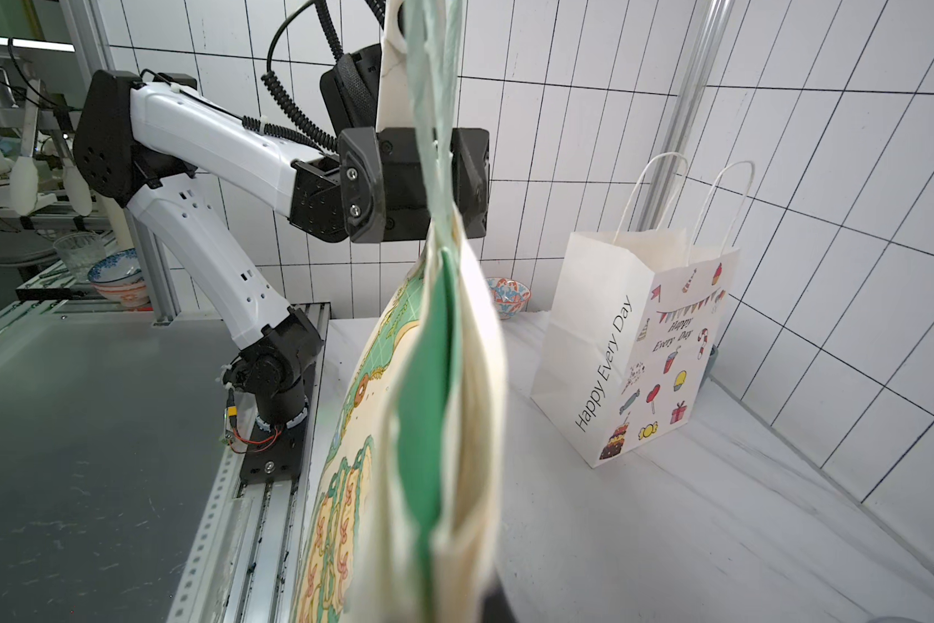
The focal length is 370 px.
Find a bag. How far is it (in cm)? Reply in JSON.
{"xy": [643, 286], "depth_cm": 40.4}
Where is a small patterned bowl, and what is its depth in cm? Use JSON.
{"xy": [510, 293], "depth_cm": 81.0}
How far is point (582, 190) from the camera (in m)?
0.796
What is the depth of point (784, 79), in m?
0.586
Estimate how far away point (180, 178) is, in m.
0.413
